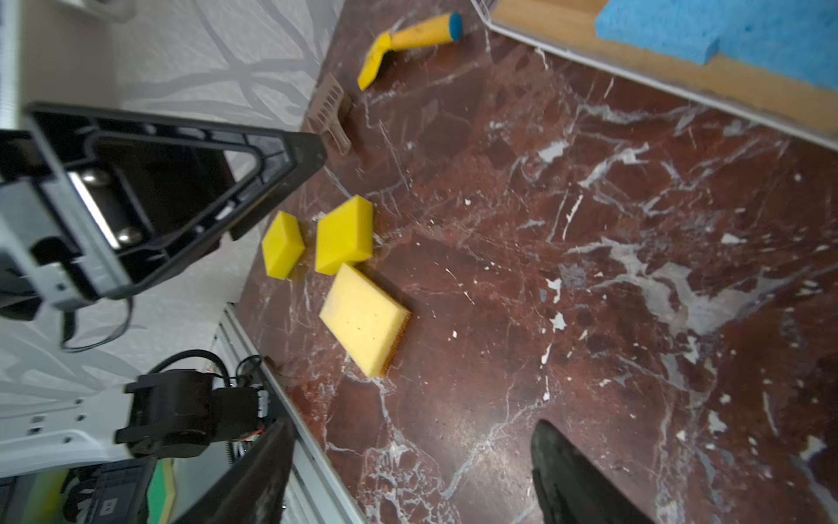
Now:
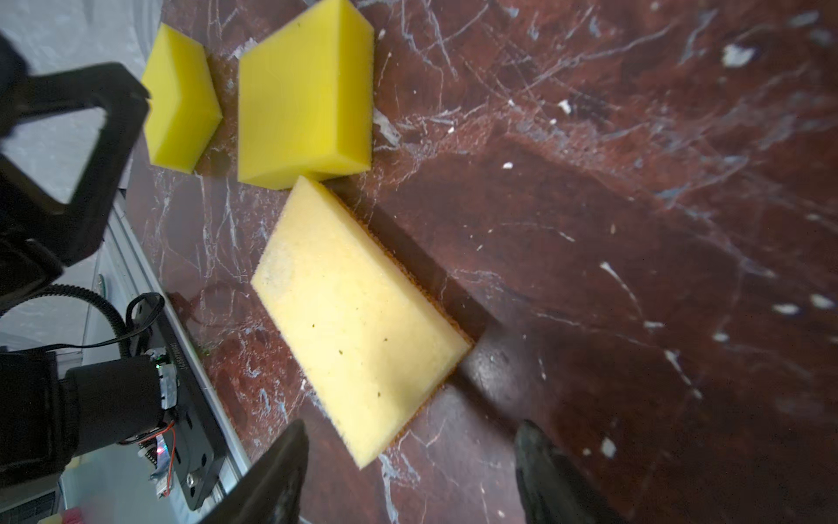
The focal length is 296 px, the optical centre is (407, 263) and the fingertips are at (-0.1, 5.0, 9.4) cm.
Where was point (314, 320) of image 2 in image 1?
[348, 320]
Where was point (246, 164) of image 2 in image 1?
[319, 261]
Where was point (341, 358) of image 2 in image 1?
[359, 331]
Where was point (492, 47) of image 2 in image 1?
[411, 206]
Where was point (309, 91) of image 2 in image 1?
[346, 229]
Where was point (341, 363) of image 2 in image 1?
[359, 334]
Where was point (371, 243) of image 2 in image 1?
[373, 284]
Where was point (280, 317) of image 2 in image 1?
[333, 325]
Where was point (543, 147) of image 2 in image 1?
[427, 235]
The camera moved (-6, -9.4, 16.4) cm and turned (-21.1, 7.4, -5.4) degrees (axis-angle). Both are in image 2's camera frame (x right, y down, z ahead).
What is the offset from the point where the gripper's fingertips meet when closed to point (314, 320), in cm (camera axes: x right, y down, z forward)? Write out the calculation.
Match in image 1: (348, 320)
Lens distortion: small
Corrected for the turn = (348, 320) rotated by (21.1, -7.4, 5.4) degrees = (306, 202)
Disparity in y = 202 − 320 = -118 px
Pixels from centre = 202 − 263 = -61 px
Depth = (focal length × move down − pixels from centre × move ahead) / disparity = (296 × (-9.4) − (-61) × 16.4) / (-118) = (-2782.4 − (-1000.4)) / (-118) = -1782 / (-118) = 15.1 cm
Right of the camera ≈ -4.7 cm
Down from the camera ≈ 2.7 cm
From the fingertips = (right, down, depth) − fingertips = (-4.7, 2.7, 15.1) − (-0.1, 5.0, 9.4) = (-4.6, -2.3, 5.7) cm
Would closing now pinch that exact spot? no
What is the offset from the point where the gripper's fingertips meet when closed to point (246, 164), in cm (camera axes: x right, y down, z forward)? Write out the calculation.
Match in image 1: (319, 261)
Lens distortion: small, but non-square pixels can throw off triangulation
Depth ≈ 17.4 cm
Right of the camera ≈ -9.5 cm
Down from the camera ≈ -5.5 cm
From the fingertips = (right, down, depth) − fingertips = (-9.5, -5.5, 17.4) − (-0.1, 5.0, 9.4) = (-9.4, -10.5, 8.0) cm
Would closing now pinch that exact spot? no
